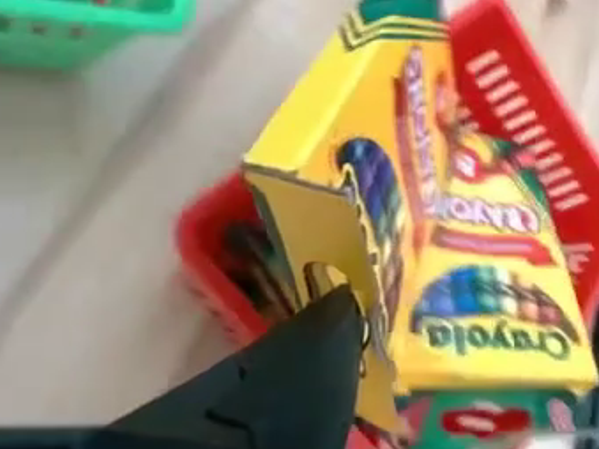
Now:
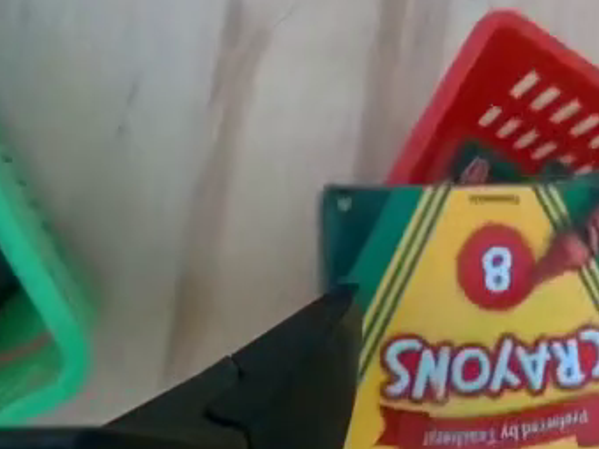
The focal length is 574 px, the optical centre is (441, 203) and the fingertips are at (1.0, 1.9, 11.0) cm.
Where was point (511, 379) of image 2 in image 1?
[484, 219]
